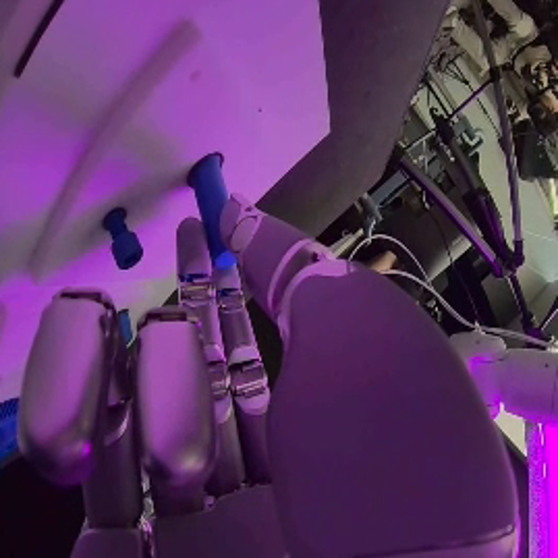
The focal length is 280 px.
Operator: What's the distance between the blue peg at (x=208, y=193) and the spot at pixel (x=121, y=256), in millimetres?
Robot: roughly 46 mm
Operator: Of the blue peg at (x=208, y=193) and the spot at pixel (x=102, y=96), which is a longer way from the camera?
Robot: the blue peg at (x=208, y=193)
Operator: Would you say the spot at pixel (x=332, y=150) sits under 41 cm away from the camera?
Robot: yes
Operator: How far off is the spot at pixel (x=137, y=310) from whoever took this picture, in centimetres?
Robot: roughly 21.7 cm
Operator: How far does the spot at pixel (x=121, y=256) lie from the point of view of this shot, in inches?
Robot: roughly 4.3 in
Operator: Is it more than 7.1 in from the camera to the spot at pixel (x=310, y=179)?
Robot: yes
